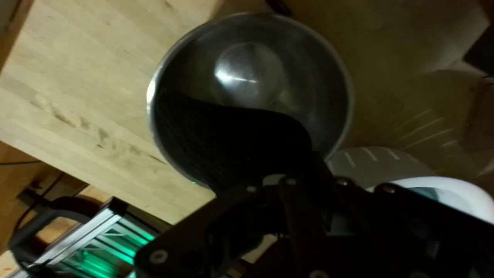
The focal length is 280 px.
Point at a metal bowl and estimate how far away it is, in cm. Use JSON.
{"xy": [252, 61], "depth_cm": 37.7}
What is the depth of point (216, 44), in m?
0.349
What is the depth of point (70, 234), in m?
0.607
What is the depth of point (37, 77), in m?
0.379
